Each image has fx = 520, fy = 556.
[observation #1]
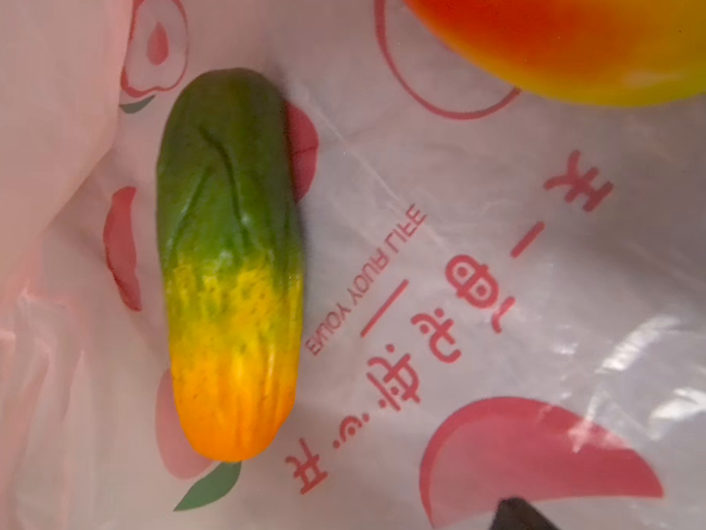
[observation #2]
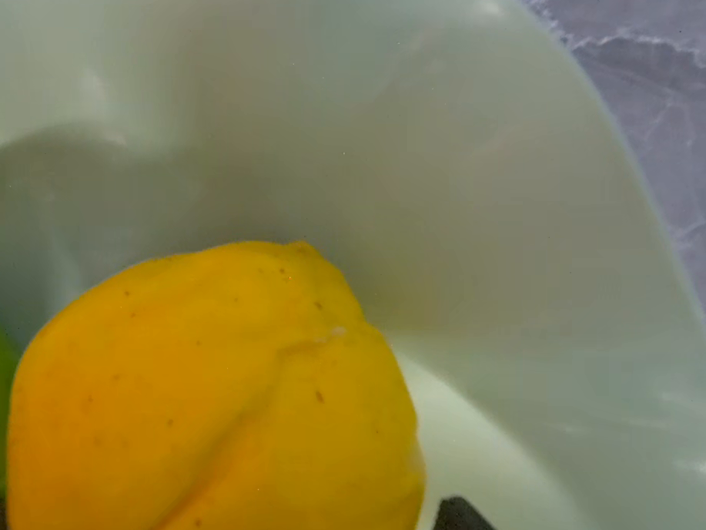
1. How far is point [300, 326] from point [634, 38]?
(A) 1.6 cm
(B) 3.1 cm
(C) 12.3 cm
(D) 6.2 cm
(C) 12.3 cm
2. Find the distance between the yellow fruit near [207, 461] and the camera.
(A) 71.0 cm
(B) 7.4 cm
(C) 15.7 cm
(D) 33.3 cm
(B) 7.4 cm
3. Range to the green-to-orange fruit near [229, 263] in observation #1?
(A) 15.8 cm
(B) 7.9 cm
(A) 15.8 cm
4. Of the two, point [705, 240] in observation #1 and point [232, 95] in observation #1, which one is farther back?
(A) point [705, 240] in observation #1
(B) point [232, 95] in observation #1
(B) point [232, 95] in observation #1
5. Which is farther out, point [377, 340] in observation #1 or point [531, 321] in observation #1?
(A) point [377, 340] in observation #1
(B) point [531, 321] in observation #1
(A) point [377, 340] in observation #1
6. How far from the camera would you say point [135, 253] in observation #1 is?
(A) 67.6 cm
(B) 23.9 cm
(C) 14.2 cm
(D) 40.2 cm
(B) 23.9 cm
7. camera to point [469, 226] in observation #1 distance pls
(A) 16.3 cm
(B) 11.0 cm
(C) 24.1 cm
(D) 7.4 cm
(A) 16.3 cm
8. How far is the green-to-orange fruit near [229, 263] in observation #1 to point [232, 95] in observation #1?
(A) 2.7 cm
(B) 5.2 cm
(B) 5.2 cm
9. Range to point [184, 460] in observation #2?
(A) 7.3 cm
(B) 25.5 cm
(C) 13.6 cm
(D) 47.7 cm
(A) 7.3 cm
